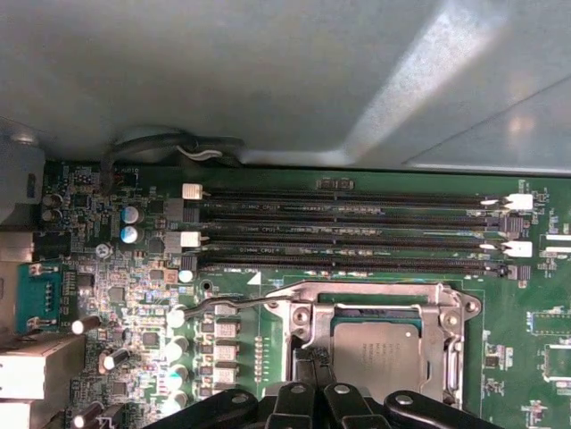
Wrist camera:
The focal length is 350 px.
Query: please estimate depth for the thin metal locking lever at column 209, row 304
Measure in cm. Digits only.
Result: 16.6
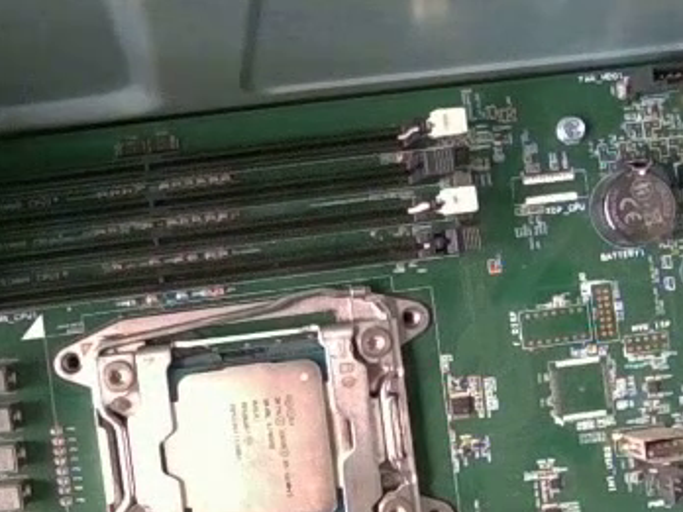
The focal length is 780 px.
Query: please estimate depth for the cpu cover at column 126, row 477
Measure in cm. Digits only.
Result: 19.8
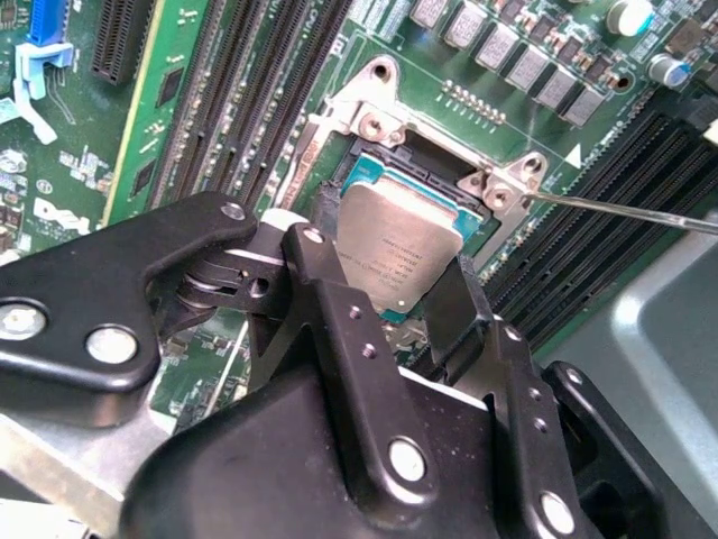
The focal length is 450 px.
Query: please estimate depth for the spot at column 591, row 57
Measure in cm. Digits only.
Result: 12.3
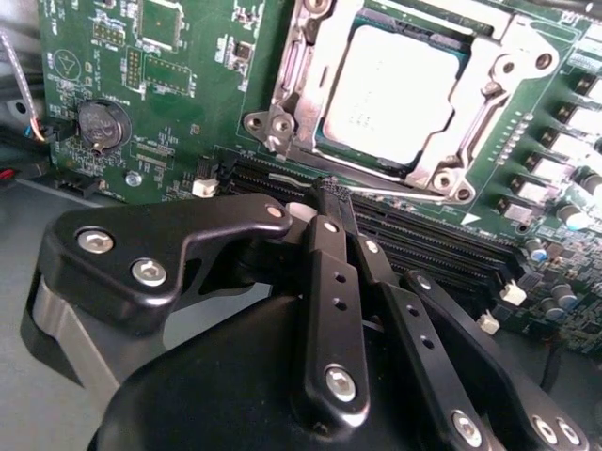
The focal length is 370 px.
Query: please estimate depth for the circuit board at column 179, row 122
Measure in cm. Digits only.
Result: 16.4
